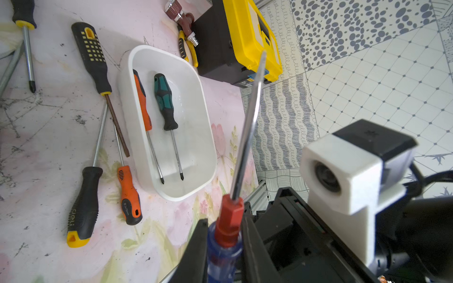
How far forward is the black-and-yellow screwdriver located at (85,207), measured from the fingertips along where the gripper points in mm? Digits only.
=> 74
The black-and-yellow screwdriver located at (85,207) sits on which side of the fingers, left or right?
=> left
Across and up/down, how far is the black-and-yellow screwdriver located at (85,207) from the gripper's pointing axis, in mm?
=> left 168, down 71
